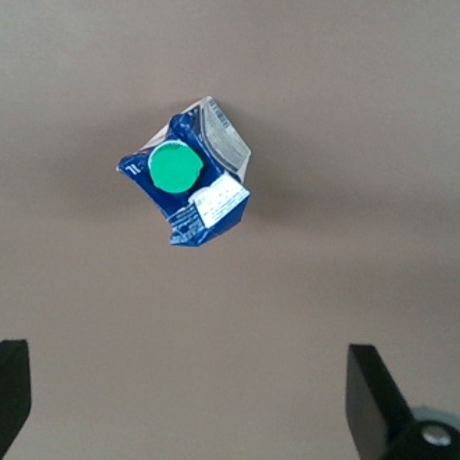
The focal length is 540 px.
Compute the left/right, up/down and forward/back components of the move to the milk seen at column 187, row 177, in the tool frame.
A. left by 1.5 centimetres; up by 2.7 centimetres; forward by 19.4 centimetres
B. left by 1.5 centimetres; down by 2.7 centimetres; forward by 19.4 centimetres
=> A
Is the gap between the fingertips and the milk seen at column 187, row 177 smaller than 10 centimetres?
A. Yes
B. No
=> B
